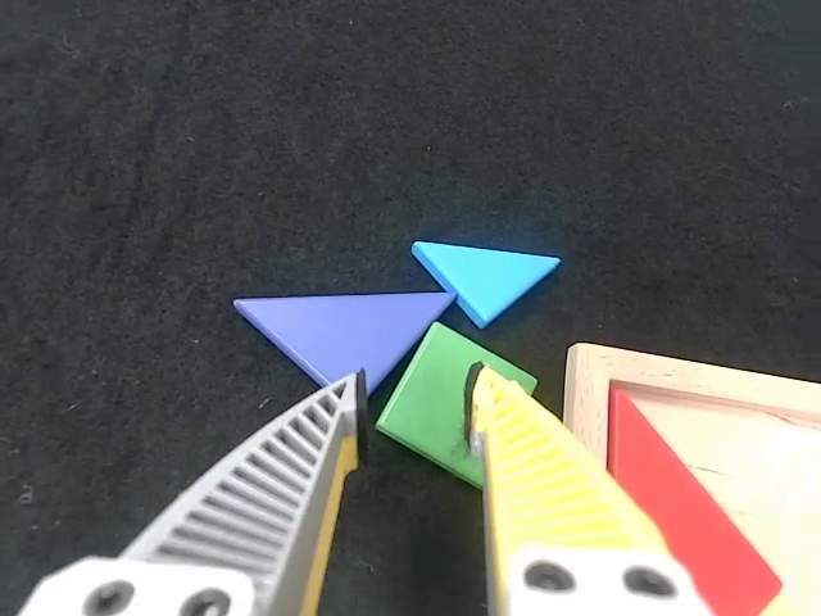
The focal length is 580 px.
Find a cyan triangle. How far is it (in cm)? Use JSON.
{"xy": [494, 273], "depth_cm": 18.3}
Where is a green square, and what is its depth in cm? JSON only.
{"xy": [441, 365], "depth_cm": 16.7}
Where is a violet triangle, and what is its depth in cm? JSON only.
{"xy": [347, 329], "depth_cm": 17.0}
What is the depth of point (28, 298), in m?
0.173
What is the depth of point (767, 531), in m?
0.168
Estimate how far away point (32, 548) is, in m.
0.150
